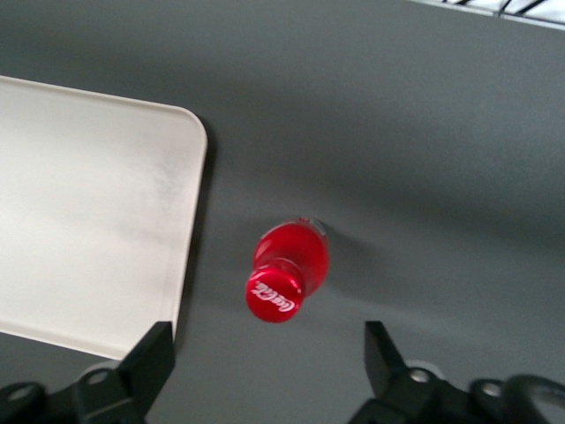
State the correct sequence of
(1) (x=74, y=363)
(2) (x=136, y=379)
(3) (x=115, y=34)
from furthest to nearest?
(1) (x=74, y=363) → (3) (x=115, y=34) → (2) (x=136, y=379)

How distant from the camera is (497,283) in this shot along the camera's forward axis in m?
0.327

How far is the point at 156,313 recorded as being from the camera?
35.8cm

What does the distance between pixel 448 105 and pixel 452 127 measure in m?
0.021

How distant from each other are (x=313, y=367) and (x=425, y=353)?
113mm

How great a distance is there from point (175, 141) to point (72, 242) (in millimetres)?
157

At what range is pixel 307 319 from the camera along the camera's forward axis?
13.57 inches

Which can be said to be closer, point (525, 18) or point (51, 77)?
point (525, 18)

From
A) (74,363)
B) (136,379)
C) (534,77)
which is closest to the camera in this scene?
(136,379)

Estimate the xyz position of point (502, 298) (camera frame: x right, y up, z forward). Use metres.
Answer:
(0.210, -0.083, 0.327)

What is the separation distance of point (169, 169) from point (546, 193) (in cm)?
36.9

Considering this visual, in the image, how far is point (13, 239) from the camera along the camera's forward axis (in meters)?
0.368

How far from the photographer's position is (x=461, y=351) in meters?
0.333

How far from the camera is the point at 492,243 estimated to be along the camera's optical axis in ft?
1.069

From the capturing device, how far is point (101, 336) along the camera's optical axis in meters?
0.365

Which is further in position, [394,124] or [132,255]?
[132,255]

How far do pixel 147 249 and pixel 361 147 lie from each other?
242 millimetres

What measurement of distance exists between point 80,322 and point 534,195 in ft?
1.578

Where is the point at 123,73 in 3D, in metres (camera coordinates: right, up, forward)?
(-0.169, 0.143, 0.348)

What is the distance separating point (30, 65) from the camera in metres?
0.356

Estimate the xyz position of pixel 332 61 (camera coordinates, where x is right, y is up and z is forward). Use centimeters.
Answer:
(4.4, 14.7, 33.0)

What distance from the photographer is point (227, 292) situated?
351mm
